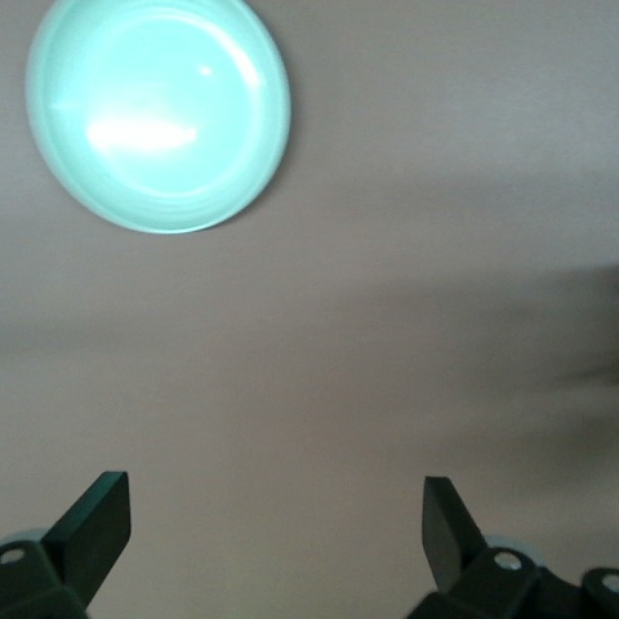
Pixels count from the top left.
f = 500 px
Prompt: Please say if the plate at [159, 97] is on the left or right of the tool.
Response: Left.

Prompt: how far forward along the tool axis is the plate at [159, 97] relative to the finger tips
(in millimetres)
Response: 267 millimetres.

